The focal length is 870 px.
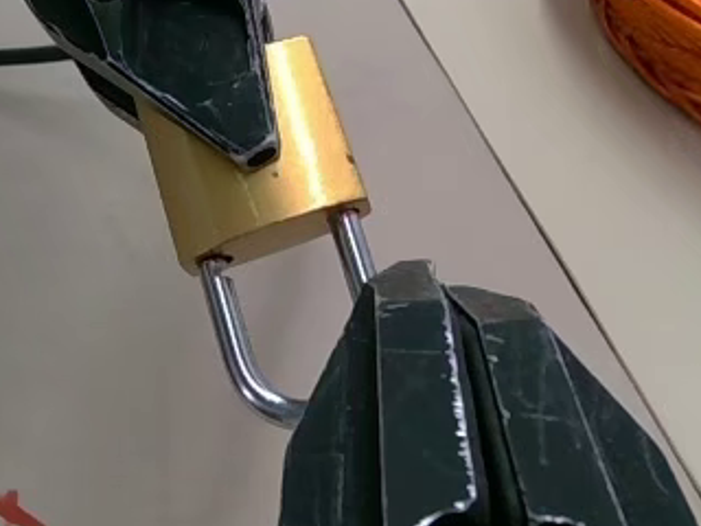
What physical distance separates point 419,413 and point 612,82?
0.417m

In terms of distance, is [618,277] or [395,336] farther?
[618,277]

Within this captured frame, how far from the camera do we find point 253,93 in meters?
0.108

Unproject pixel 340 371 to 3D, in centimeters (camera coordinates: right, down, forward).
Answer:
(-0.1, 0.9, 7.4)

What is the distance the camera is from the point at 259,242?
11.4 cm

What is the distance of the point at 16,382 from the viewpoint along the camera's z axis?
235 millimetres

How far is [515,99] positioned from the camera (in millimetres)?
405

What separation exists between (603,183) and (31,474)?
0.274 m

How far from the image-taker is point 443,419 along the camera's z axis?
0.215 feet

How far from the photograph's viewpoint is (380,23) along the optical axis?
40.6 centimetres

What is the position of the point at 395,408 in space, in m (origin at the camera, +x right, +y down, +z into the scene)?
(0.004, 0.011, 0.067)

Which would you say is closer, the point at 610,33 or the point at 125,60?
the point at 125,60

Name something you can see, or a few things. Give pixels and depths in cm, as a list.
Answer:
- brass padlock (307,161): 11.2 cm

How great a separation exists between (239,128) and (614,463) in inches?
2.45

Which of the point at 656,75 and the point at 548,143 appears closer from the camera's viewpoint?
the point at 548,143

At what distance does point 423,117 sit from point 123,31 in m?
0.278

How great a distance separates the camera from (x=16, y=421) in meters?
0.228

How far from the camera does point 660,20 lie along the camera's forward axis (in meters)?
0.406
